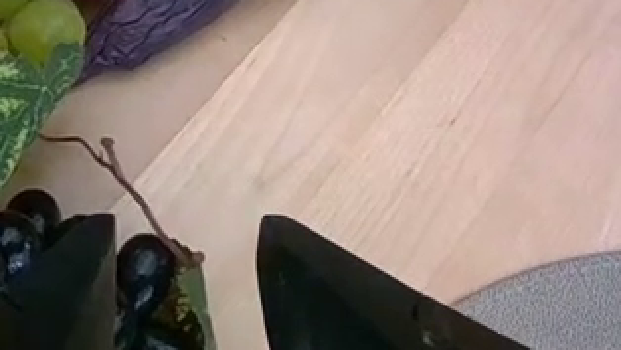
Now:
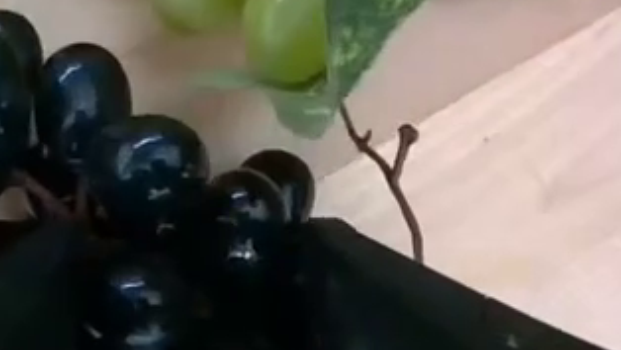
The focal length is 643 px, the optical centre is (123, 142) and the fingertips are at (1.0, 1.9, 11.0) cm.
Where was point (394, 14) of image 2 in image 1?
[10, 120]
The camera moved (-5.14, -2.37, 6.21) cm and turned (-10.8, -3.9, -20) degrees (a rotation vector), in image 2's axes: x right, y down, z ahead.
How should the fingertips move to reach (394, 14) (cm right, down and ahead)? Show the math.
Match in image 1: (10, 120)
Lens distortion: small
Without the rotation = (10, 120) rotated by (10.8, 3.9, 20) degrees = (87, -31)
Parallax in x = 87 − 394 = -307 px
Pixels from centre = 87 − 123 = -36 px
Depth = (focal length × move right − pixels from centre × move ahead) ÷ parallax = (643 × (-5.14) − (-36) × 6.21) ÷ (-307) = (-3305.02 − (-223.56)) ÷ (-307) = -3081.46 ÷ (-307) = 10.0 cm
Right of the camera = (x − centre x) × depth ÷ focal length = (394 − 123) × 10.0 ÷ 643 = 4.2 cm
Down from the camera = (y − centre y) × depth ÷ focal length = (14 − 142) × 10.0 ÷ 643 = -2.0 cm
Offset = (right, down, depth) − fingertips = (4.2, -2.0, 10.0) − (1.0, 1.9, 11.0) = (3.2, -3.9, -1.0) cm
Between the fingers? no
